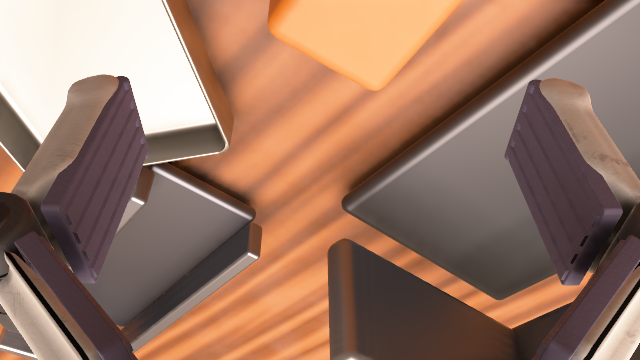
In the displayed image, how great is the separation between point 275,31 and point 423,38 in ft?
0.228

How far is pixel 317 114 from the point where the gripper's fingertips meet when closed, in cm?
21.3

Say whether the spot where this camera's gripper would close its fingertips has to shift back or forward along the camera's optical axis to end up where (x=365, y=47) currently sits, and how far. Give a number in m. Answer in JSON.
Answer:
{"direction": "forward", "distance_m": 0.113}

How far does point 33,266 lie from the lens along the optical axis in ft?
0.280

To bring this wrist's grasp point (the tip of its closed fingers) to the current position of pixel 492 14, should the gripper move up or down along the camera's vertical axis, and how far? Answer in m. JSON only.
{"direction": "up", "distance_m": 0.077}

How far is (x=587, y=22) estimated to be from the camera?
11.05 inches

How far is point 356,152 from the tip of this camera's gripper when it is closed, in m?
0.237

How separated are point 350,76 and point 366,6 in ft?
0.125

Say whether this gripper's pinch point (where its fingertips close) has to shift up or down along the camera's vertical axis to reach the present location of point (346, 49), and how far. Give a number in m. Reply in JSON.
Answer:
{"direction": "up", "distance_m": 0.045}

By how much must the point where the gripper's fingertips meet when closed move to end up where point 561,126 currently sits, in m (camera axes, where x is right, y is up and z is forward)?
(0.050, -0.005, -0.022)

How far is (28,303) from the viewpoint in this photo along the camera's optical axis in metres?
0.087

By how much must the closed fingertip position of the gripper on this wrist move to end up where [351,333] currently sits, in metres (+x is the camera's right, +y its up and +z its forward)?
(0.016, -0.104, 0.163)

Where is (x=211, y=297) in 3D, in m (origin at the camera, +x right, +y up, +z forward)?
(-0.105, -0.114, 0.506)

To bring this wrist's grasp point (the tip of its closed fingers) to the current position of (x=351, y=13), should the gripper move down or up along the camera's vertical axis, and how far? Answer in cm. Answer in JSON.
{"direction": "up", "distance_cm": 5.8}

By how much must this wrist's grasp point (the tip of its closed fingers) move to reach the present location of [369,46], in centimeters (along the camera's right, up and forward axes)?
(2.1, 4.7, 11.3)

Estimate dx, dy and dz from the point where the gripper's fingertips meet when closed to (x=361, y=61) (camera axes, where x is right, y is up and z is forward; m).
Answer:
(0.018, 0.041, 0.119)

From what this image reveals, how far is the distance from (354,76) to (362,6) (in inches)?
1.48

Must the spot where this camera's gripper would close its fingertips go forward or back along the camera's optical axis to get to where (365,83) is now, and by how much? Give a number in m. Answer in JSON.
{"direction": "forward", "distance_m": 0.129}

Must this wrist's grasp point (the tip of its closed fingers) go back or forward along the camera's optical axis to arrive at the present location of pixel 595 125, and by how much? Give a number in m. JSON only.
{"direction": "back", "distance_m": 0.021}

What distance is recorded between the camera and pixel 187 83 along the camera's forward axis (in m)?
0.325
